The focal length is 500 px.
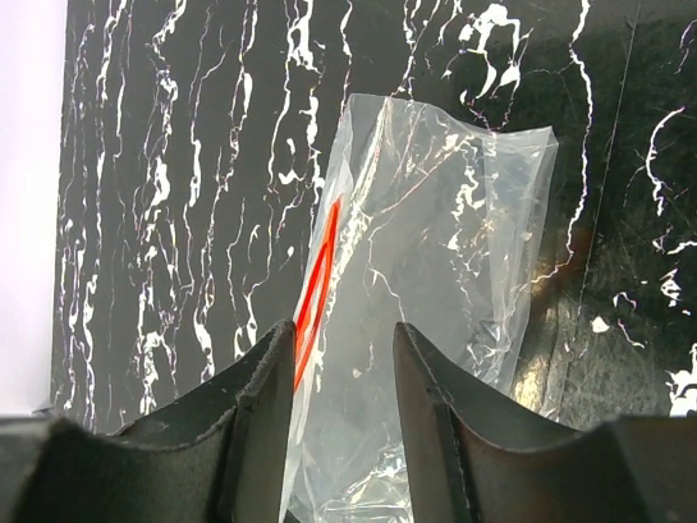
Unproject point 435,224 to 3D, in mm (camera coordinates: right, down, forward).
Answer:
(45, -19, 262)

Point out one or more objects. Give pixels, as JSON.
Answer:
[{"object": "zipper", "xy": [315, 284]}]

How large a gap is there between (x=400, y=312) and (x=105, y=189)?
36.9 cm

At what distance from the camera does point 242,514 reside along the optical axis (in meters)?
0.075

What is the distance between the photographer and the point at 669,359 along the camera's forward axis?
0.621ft

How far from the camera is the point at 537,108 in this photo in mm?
222

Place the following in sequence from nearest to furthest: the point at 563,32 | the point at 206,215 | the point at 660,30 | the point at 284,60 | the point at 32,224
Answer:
the point at 660,30
the point at 563,32
the point at 284,60
the point at 206,215
the point at 32,224

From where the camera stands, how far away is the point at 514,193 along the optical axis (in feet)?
0.757

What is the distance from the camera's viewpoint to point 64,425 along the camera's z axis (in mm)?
35

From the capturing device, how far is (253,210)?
0.351 metres

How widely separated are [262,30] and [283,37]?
0.078ft

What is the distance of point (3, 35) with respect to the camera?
1.827 feet

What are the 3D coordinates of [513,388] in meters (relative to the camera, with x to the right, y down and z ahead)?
(0.076, 0.059, 0.230)

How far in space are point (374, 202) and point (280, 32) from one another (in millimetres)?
140

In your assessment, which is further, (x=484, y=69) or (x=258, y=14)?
(x=258, y=14)

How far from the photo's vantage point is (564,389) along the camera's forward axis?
215 millimetres

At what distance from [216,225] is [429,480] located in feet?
1.053

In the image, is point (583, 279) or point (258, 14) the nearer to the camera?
point (583, 279)
